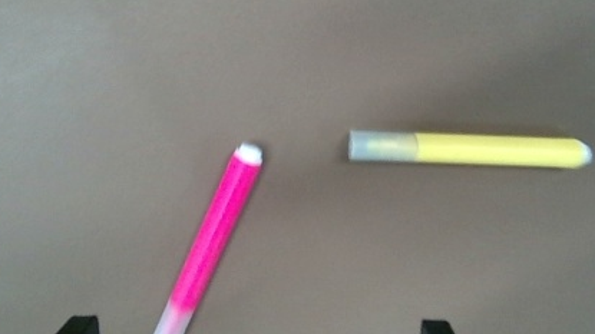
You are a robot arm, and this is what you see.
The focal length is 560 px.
- If the yellow pen seen at (367, 146) were slid straight toward the magenta pink pen seen at (244, 168), would it move left or right across the image?
a) left b) right
- a
- In the picture, if the yellow pen seen at (367, 146) slid a little to the right, would the sideways gap between the yellow pen seen at (367, 146) and the magenta pink pen seen at (244, 168) widen?
a) yes b) no
- a
